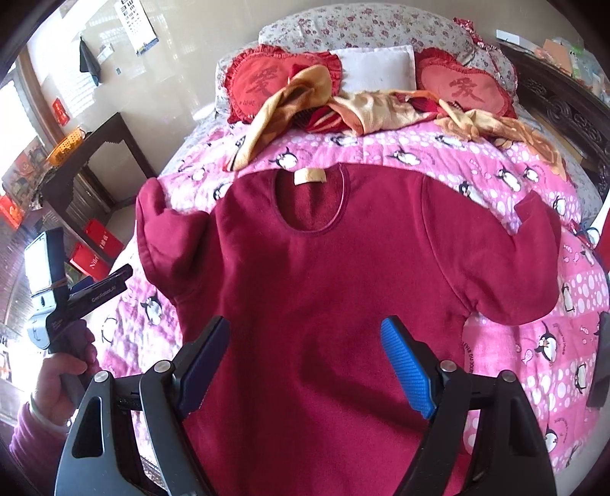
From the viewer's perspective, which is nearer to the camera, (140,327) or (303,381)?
(303,381)

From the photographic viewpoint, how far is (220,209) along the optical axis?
31.4cm

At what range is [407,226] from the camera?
0.267 metres

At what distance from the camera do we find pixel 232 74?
686mm

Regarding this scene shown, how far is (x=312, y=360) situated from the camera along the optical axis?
221mm

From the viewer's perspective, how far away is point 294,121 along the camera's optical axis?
38.6 centimetres

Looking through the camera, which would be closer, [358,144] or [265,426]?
[265,426]

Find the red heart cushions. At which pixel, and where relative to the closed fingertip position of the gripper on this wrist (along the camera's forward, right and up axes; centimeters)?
[259, 84], offset (50.4, -15.9, 62.3)

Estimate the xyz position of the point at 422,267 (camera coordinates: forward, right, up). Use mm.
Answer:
(243, 133, -13)

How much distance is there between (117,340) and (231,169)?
348 mm

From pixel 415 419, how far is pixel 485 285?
0.537ft

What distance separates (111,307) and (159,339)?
13.9 centimetres

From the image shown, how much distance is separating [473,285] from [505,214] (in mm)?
153

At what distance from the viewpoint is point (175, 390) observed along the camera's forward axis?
0.061m

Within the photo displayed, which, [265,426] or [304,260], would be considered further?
[304,260]

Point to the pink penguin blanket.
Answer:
(534, 343)

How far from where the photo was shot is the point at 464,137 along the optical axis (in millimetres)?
315

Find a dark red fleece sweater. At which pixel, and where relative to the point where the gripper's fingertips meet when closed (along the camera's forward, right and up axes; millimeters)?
(317, 267), offset (150, 12, 23)

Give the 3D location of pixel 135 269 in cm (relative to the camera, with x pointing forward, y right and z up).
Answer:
(33.3, -29.9, -2.3)

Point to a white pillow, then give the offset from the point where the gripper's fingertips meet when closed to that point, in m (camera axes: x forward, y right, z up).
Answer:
(378, 65), offset (0.429, 0.238, 0.668)

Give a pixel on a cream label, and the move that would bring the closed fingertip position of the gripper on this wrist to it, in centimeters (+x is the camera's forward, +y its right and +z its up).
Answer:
(310, 176), offset (18.1, 0.5, 14.6)

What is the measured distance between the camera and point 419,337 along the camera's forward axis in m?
0.206
